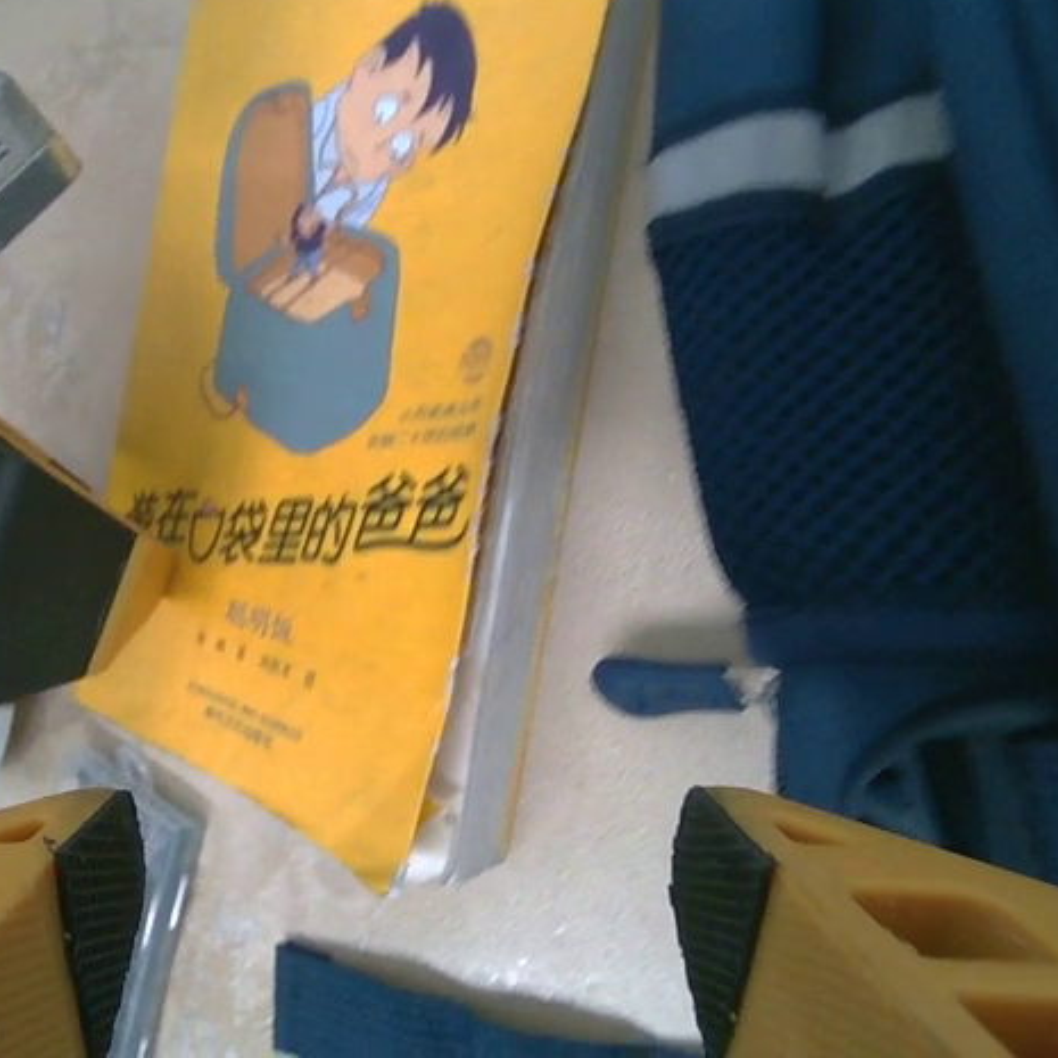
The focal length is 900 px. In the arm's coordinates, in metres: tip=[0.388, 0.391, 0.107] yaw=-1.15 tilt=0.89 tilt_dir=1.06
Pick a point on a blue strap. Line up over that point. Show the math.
Blue strap: at (453, 1018)
Where the gripper would land: (696, 771)
Error right in the image ~ -0.053 m
Error up in the image ~ -0.052 m
Image right, in the arm's axes = (cos(yaw), sin(yaw)) = (cos(-1.15), sin(-1.15)) = (0.408, -0.913)
Image up, in the arm's axes = (-sin(yaw), cos(yaw)) = (0.913, 0.408)
Move = error right * image right + error up * image up = -0.053 * (0.408, -0.913) + (-0.052) * (0.913, 0.408) = (-0.069, 0.027) m
Target = tip + move = (0.388, 0.391) + (-0.069, 0.027) = (0.319, 0.418) m
Distance to move = sqrt((-0.069)**2 + 0.027**2) = 0.074 m
Lined up before moving (within 0.02 m)? 0.074 >= 0.02, so no
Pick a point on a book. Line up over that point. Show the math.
Book: at (340, 353)
Where the gripper would land: (696, 771)
Error right in the image ~ -0.071 m
Error up in the image ~ 0.091 m
Image right, in the arm's axes = (cos(yaw), sin(yaw)) = (cos(-1.15), sin(-1.15)) = (0.408, -0.913)
Image up, in the arm's axes = (-sin(yaw), cos(yaw)) = (0.913, 0.408)
Move = error right * image right + error up * image up = -0.071 * (0.408, -0.913) + 0.091 * (0.913, 0.408) = (0.054, 0.102) m
Target = tip + move = (0.388, 0.391) + (0.054, 0.102) = (0.442, 0.493) m
Distance to move = sqrt(0.054**2 + 0.102**2) = 0.115 m
Lined up before moving (within 0.02 m)? 0.115 >= 0.02, so no
